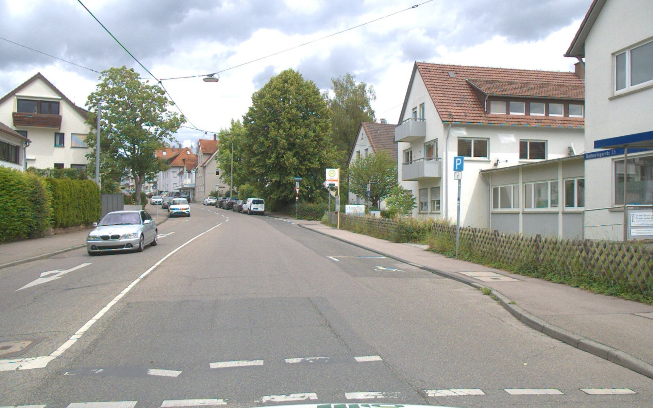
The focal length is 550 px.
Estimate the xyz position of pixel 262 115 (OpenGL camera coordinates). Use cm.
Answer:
(-780, 915, -6148)

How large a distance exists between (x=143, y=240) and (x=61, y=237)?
29.5 ft

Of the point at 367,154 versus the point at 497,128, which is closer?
the point at 497,128

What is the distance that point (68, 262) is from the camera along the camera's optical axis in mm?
16240

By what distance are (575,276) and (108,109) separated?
45.3 m

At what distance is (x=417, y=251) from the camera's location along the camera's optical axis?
58.8ft

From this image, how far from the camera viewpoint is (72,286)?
1077 centimetres

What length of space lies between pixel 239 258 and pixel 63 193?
1514 cm

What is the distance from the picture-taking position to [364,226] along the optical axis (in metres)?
28.1

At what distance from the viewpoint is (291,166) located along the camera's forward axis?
196ft

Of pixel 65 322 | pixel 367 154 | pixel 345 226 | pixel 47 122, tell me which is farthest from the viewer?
pixel 367 154

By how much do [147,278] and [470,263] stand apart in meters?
8.11

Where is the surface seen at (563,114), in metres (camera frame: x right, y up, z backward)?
(15.04, 5.31, -35.61)

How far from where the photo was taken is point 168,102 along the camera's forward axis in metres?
50.4

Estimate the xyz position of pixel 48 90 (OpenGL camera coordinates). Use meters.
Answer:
(-26.12, 9.70, -50.60)

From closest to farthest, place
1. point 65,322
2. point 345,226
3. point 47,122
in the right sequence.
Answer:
point 65,322, point 345,226, point 47,122

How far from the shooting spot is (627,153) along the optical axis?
16.7 meters

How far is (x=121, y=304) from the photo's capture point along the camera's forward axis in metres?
8.65

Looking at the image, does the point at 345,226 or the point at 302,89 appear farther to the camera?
the point at 302,89

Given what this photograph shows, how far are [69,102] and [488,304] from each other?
51020mm

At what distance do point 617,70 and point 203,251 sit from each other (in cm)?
1432

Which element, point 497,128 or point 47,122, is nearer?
point 497,128

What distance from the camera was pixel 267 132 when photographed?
62129mm
